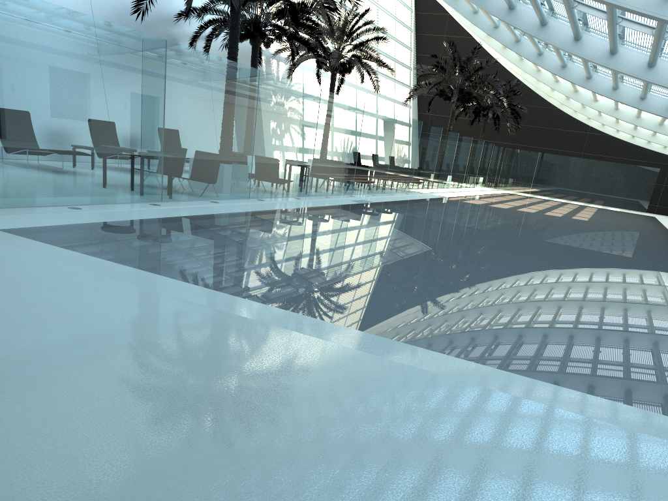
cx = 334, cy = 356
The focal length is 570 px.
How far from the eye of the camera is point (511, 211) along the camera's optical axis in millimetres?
21079

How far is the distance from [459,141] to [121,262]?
959 inches

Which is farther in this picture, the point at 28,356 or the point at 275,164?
the point at 275,164

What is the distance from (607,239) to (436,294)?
1161 centimetres

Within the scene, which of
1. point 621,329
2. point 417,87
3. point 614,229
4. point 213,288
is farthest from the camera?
point 417,87

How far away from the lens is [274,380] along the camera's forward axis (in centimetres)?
358

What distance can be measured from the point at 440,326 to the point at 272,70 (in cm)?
2195

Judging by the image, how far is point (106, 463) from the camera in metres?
2.49

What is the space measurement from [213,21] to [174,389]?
19149 mm

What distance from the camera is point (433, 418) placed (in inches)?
133

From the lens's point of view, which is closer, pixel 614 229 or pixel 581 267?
pixel 581 267

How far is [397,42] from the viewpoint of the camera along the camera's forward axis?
119ft

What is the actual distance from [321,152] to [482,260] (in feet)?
24.7

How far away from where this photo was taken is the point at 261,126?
1253 centimetres

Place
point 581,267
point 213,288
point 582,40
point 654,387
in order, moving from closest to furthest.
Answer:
point 654,387
point 213,288
point 581,267
point 582,40

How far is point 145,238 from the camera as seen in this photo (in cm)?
738

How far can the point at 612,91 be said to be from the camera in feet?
63.9

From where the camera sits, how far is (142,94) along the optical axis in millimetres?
9326

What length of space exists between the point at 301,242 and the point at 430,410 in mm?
5731

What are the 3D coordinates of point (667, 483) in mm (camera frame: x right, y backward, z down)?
(1770, -3024, 674)

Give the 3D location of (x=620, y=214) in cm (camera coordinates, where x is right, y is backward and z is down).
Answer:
(1542, -3059, -764)

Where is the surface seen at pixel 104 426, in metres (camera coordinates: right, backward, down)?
(-1.12, -2.78, 0.34)
